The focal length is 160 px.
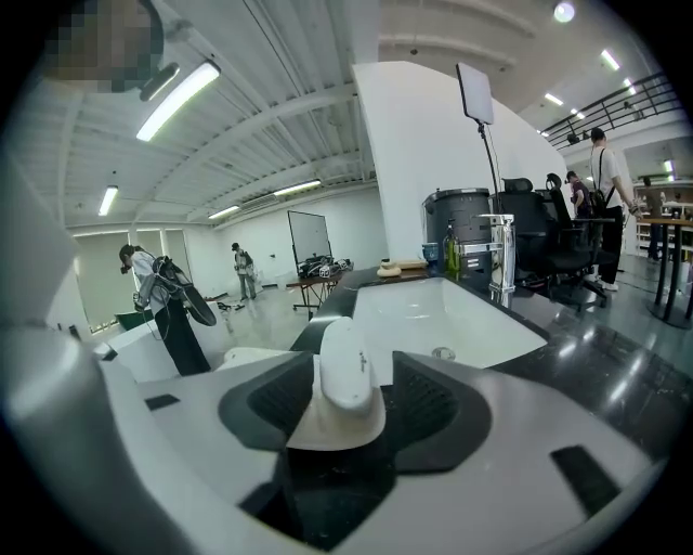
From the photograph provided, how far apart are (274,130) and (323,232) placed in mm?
2307

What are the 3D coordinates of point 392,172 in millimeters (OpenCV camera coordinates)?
(351, -775, 1108)

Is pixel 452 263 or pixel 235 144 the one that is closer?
pixel 452 263

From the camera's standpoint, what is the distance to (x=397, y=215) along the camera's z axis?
1173 mm

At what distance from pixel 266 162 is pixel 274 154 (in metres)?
0.314

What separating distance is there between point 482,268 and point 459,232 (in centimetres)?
41.2

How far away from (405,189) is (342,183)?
3936mm

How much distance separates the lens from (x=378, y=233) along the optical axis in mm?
4777

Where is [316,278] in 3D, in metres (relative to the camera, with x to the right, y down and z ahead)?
(-0.305, 0.041, 1.639)

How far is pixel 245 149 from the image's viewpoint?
217.1 centimetres

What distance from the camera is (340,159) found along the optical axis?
3.220 m

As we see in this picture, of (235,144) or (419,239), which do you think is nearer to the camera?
(419,239)

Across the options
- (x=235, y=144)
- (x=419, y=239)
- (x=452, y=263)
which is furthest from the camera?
(x=235, y=144)

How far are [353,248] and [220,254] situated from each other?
4.475 m

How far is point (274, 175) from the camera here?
135.50 inches

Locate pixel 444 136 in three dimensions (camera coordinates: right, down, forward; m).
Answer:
(0.987, -1.392, 1.200)

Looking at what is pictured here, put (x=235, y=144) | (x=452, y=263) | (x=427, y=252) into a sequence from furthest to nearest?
(x=235, y=144), (x=427, y=252), (x=452, y=263)

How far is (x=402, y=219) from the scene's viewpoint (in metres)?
1.176

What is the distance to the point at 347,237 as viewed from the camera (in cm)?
482.6

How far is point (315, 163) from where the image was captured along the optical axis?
10.689ft

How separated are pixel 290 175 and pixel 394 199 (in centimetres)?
338.2

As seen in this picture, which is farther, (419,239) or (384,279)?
(419,239)

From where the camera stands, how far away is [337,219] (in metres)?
4.734
